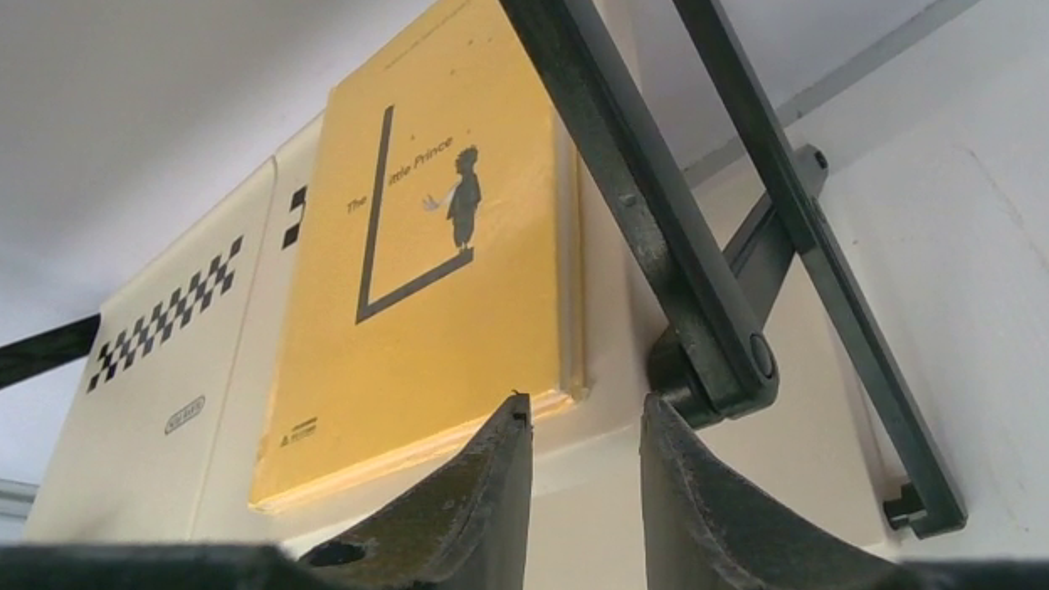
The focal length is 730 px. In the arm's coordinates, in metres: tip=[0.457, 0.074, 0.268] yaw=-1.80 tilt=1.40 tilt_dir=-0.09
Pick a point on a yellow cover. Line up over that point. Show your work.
Yellow cover: pixel (432, 316)
Spot straight below the gripper: (942, 557)
Gap right in the image ≈ -0.083 m
Gap up in the image ≈ 0.056 m
Image right, in the arm's axes = (cos(yaw), sin(yaw)) = (cos(-1.80), sin(-1.80)) = (-0.227, -0.974)
Image up, in the arm's axes = (-sin(yaw), cos(yaw)) = (0.974, -0.227)
Move = gap right × image right + gap up × image up = -0.083 × (-0.227, -0.974) + 0.056 × (0.974, -0.227) = (0.073, 0.068) m
New position = tip + move = (0.457, 0.074) + (0.073, 0.068) = (0.530, 0.142) m
Length of the move = √(0.073² + 0.068²) = 0.100 m
Lined up to begin with (within 0.02 m)? 0.100 ≥ 0.02, so no
